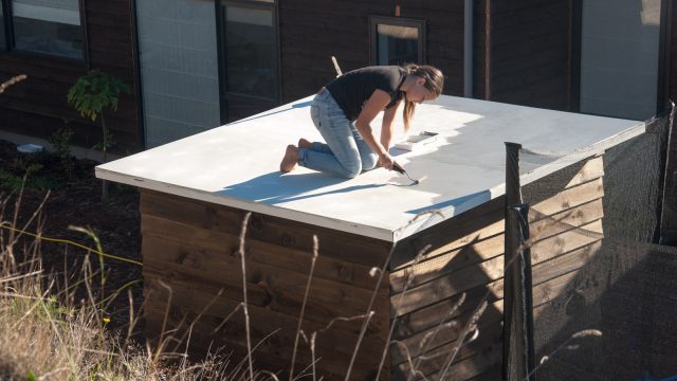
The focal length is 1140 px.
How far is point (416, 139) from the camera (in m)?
8.773
